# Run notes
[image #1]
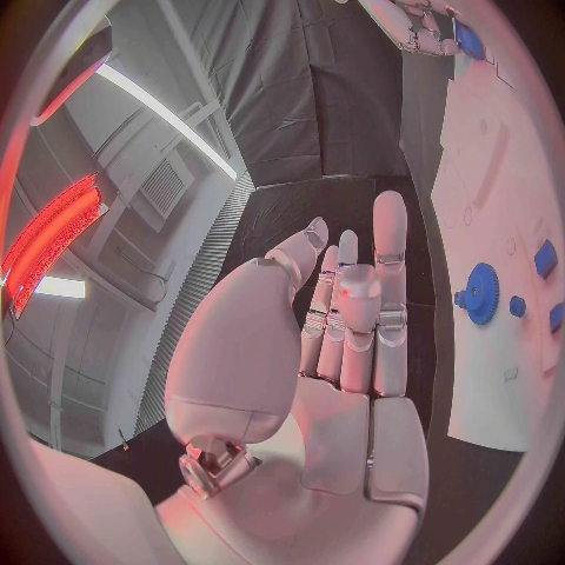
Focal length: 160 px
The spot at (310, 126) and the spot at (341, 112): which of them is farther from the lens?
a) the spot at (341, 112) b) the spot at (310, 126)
b
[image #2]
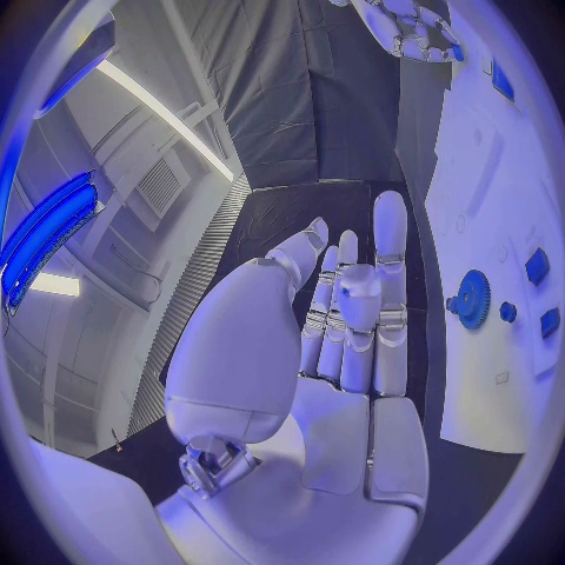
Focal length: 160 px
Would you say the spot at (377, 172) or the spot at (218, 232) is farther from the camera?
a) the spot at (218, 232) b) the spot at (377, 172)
a
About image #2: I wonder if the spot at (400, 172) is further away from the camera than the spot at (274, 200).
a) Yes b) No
b
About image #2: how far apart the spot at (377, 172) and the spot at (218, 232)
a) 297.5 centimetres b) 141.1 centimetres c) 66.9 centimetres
b
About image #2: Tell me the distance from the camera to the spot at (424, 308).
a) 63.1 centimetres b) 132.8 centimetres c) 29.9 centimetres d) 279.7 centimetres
a
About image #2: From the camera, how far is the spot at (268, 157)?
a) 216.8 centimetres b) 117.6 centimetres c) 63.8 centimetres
b
